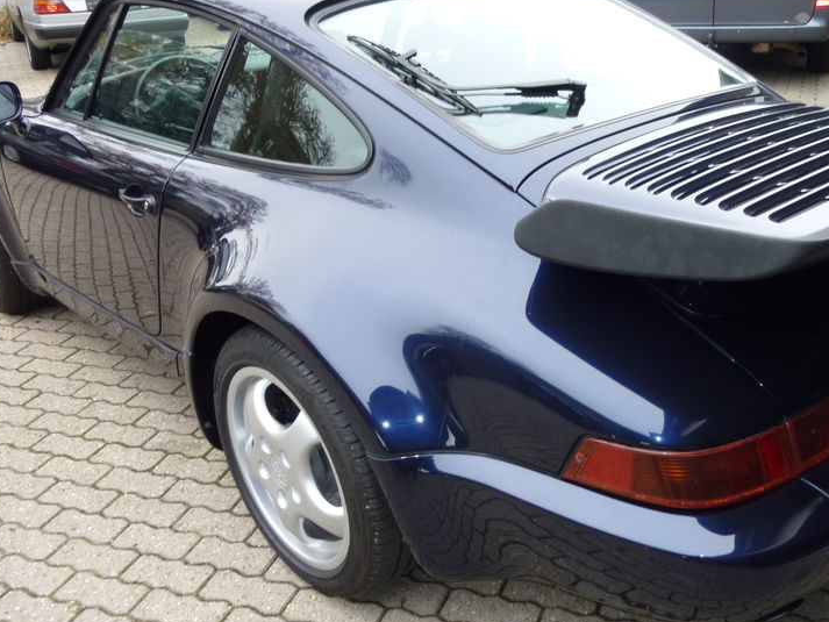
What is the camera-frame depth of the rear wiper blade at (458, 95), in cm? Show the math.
Edge pixels: (349, 43), (585, 92)
Physical size parallel to the image plane ≈ 52.0 cm
Size in the image = √((585 - 349)² + (92 - 43)²) = 241 px
Focal length ≈ 860 px
Distance = focal length · physical size / size in the image = 860 · 52.0 / 241 = 185.6 cm
